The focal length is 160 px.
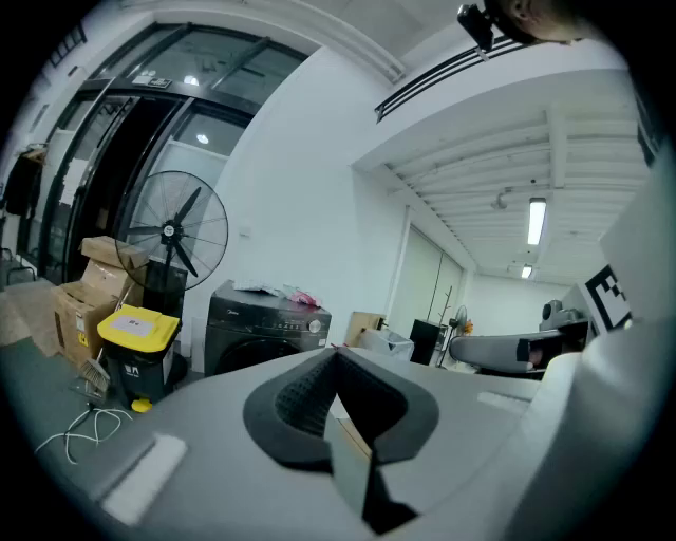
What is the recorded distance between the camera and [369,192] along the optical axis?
1.841 meters

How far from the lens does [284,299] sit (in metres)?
0.873

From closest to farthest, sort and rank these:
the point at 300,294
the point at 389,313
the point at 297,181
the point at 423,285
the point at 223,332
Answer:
1. the point at 223,332
2. the point at 300,294
3. the point at 297,181
4. the point at 389,313
5. the point at 423,285

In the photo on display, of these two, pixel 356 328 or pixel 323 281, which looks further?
pixel 356 328

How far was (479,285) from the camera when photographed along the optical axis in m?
4.104

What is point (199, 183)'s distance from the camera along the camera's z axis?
0.755 meters

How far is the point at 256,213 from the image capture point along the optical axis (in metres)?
1.230

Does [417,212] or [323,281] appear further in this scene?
[417,212]

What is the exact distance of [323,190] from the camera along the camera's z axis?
4.997ft

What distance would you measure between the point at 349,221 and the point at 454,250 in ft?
10.284

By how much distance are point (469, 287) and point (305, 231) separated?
5325 mm

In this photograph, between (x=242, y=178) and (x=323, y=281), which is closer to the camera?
(x=242, y=178)

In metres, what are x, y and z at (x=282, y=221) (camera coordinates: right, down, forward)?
(-0.501, -0.444, 1.352)

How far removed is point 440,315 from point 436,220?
236.7cm

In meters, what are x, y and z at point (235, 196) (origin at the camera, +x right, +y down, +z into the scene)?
(-0.856, -0.621, 1.115)

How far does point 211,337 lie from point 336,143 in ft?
6.758

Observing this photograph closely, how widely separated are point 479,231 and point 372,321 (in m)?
2.702

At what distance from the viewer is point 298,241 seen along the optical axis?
4.754ft

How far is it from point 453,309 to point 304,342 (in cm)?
484.7

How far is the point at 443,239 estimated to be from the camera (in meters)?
2.947

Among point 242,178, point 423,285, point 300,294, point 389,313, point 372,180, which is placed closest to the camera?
point 300,294

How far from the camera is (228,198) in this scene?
1.091 metres

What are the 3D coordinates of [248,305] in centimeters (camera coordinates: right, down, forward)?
(-37.6, 14.7, 61.0)
